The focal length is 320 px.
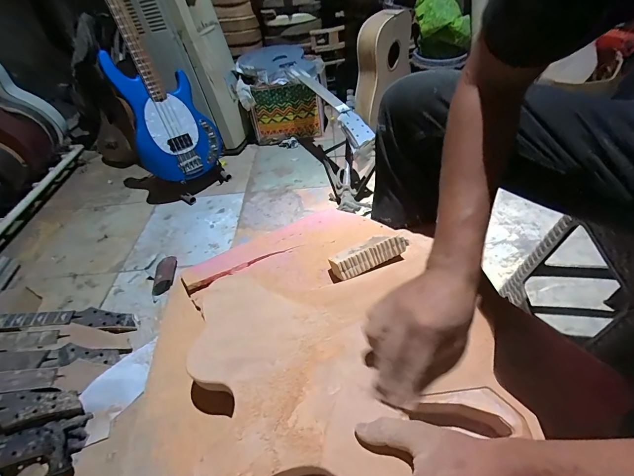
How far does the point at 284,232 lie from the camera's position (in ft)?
2.00

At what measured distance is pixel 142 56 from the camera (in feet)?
3.63

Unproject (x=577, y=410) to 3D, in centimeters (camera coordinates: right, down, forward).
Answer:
(38.1, 25.1, 46.2)

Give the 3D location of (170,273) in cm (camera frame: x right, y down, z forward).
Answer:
(-48.6, 11.8, 104.6)

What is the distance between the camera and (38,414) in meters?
0.73

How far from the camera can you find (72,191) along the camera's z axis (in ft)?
4.98

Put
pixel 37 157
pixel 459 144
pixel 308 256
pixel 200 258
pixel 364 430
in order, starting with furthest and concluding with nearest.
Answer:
pixel 37 157 > pixel 200 258 > pixel 308 256 > pixel 459 144 > pixel 364 430

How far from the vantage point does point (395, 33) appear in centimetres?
124.3

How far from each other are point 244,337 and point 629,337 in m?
0.54

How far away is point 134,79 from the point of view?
3.622 ft

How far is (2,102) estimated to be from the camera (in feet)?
4.34

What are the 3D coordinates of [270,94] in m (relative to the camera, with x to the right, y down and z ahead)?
(-0.201, -0.626, 1.380)

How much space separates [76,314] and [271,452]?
89.6 centimetres

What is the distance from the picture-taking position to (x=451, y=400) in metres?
0.32

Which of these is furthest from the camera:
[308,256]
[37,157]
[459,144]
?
[37,157]

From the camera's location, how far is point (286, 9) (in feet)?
4.88

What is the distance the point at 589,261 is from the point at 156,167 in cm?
155.2

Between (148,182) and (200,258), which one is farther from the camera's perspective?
(148,182)

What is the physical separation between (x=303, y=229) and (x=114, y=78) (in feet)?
3.06

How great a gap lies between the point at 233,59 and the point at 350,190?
3.232 ft

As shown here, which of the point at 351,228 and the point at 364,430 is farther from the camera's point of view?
the point at 351,228

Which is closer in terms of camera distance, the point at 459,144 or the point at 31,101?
the point at 459,144

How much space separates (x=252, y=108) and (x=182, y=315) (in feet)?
3.79
